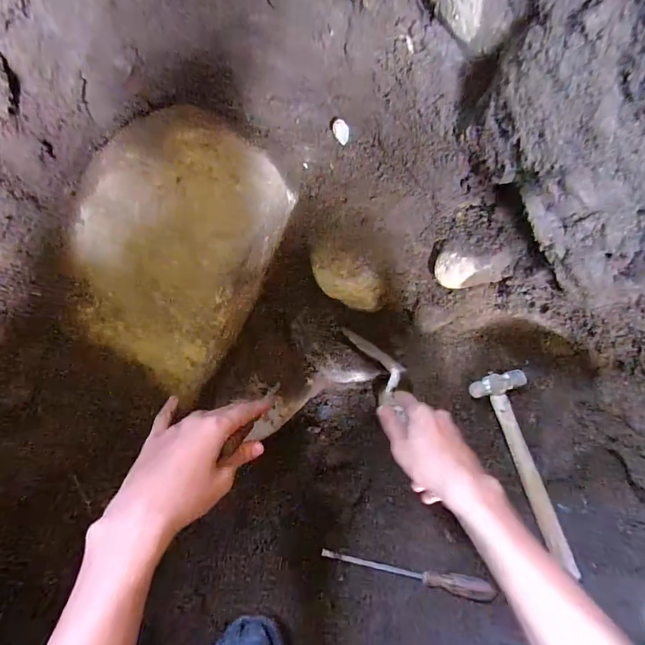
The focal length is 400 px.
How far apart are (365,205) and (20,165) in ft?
1.260

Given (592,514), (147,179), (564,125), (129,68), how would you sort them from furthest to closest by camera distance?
(592,514)
(129,68)
(147,179)
(564,125)

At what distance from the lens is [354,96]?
500 millimetres

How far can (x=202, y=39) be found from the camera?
44.9 cm

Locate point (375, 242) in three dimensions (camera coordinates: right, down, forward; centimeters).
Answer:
(6.7, -10.1, 49.7)

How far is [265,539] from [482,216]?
52.3cm

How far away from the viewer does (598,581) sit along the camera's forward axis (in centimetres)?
48.3

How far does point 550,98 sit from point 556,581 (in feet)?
1.252

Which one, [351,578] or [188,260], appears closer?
[188,260]

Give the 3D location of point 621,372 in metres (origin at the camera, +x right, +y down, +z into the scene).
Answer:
(0.341, 0.057, 0.451)

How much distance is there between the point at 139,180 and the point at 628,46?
16.79 inches

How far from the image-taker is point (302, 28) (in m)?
0.449

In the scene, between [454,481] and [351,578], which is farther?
[351,578]

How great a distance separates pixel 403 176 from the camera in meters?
0.507

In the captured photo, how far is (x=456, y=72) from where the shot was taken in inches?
16.67

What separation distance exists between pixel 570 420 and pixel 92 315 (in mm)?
606

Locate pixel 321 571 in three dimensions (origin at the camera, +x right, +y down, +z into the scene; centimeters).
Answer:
(-0.2, 34.1, 54.0)

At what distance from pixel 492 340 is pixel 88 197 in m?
0.535

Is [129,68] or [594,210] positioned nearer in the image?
[594,210]

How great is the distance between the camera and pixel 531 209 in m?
0.379

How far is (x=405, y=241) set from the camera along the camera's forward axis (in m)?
0.505

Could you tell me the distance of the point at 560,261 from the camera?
15.18 inches

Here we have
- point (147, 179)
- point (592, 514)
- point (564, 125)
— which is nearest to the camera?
point (564, 125)
